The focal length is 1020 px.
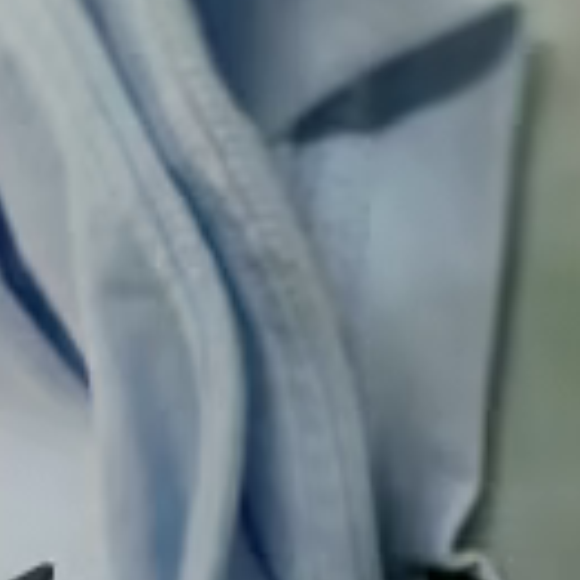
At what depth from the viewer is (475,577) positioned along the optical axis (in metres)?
0.18

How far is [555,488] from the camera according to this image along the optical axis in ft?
0.54

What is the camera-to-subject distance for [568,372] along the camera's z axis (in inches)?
6.23

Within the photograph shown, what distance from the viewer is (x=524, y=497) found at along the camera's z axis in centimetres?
16.7
